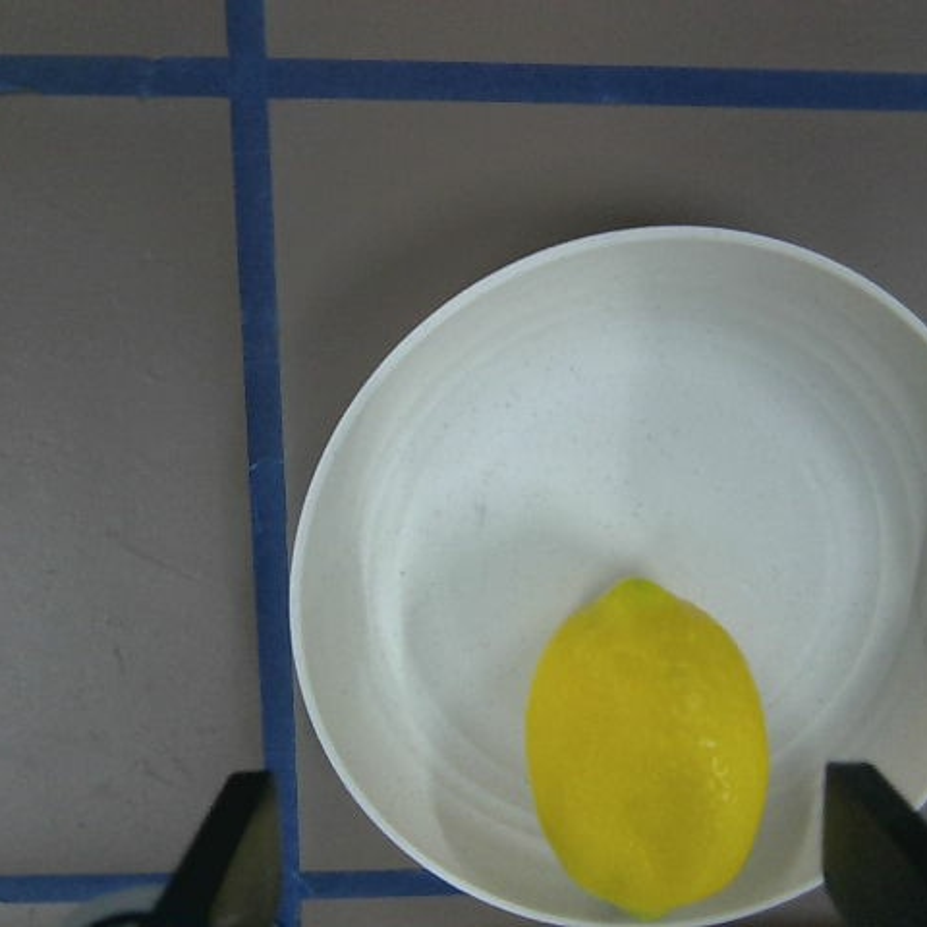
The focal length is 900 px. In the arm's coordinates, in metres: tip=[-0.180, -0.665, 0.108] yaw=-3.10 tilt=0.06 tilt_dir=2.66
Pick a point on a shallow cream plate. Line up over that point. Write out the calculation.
Shallow cream plate: at (437, 483)
Where the gripper would land: (502, 611)
Offset right in the image: about -0.017 m
Offset up in the image: about 0.039 m
Image right, in the arm's axes = (cos(yaw), sin(yaw)) = (cos(-3.10), sin(-3.10)) = (-0.999, -0.042)
Image up, in the arm's axes = (-sin(yaw), cos(yaw)) = (0.042, -0.999)
Move = offset right * image right + offset up * image up = -0.017 * (-0.999, -0.042) + 0.039 * (0.042, -0.999) = (0.019, -0.038) m
Target = tip + move = (-0.180, -0.665) + (0.019, -0.038) = (-0.161, -0.703) m
Length of the move = sqrt(0.019^2 + (-0.038)^2) = 0.042 m
Lined up before the move (within 0.02 m)? 0.042 >= 0.02, so no
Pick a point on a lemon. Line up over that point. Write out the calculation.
Lemon: at (649, 748)
Where the gripper would land: (502, 611)
Offset right in the image: about 0.030 m
Offset up in the image: about -0.018 m
Image right, in the arm's axes = (cos(yaw), sin(yaw)) = (cos(-3.10), sin(-3.10)) = (-0.999, -0.042)
Image up, in the arm's axes = (-sin(yaw), cos(yaw)) = (0.042, -0.999)
Move = offset right * image right + offset up * image up = 0.030 * (-0.999, -0.042) + (-0.018) * (0.042, -0.999) = (-0.031, 0.017) m
Target = tip + move = (-0.180, -0.665) + (-0.031, 0.017) = (-0.211, -0.648) m
Length of the move = sqrt((-0.031)^2 + 0.017^2) = 0.035 m
Lined up before the move (within 0.02 m)? 0.035 >= 0.02, so no
